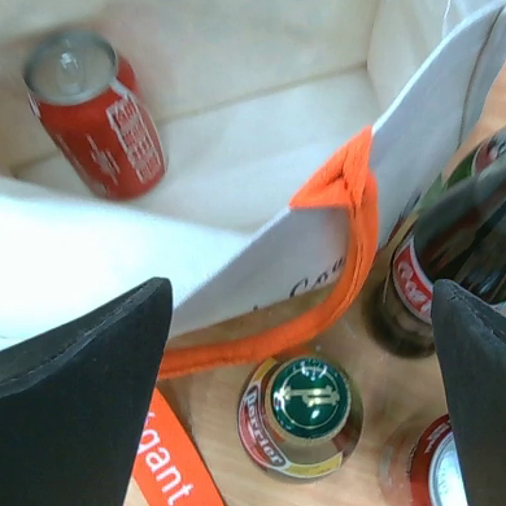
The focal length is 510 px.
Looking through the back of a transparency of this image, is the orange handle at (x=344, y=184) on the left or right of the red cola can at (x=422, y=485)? right
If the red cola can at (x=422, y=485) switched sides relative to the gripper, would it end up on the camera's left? yes
